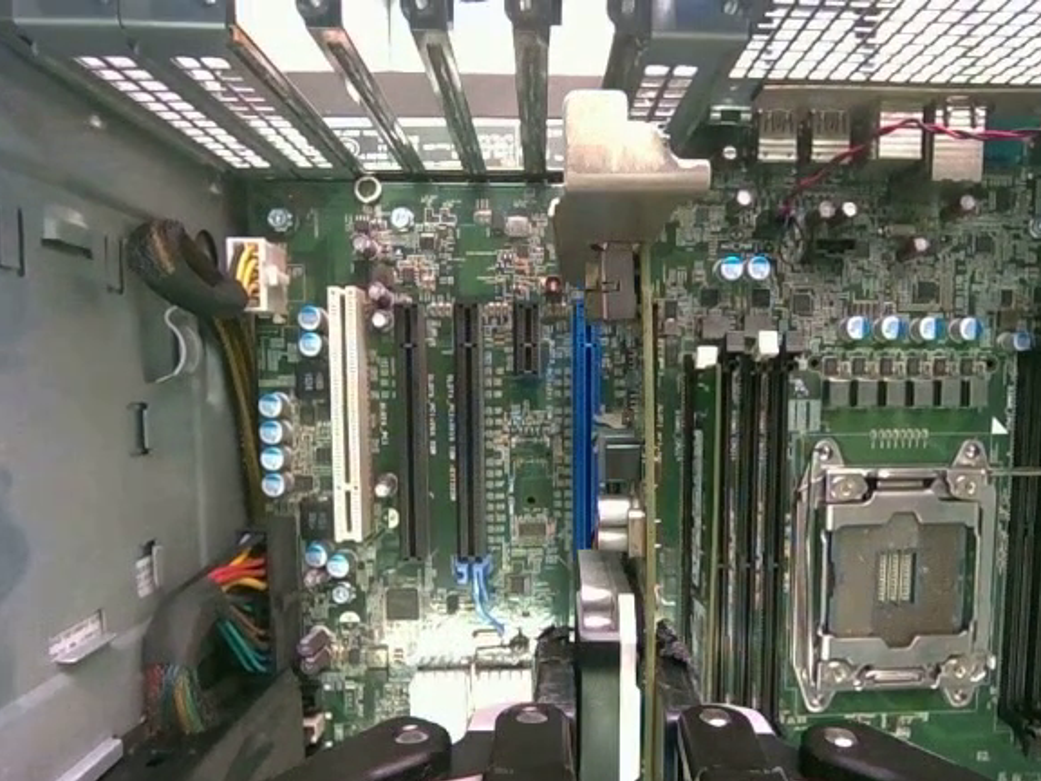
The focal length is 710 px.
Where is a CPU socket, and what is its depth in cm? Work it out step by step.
Position in the image: (891, 564)
Edge pixels: (893, 467), (893, 687)
Size in the image = 687 - 467 = 220 px
Real size ≈ 8.3 cm
Distance from the camera = focal length * real size / size in the image = 710 * 8.3 / 220 = 26.8 cm
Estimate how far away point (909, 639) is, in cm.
26.5
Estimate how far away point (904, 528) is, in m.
0.261
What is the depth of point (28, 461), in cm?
15.0
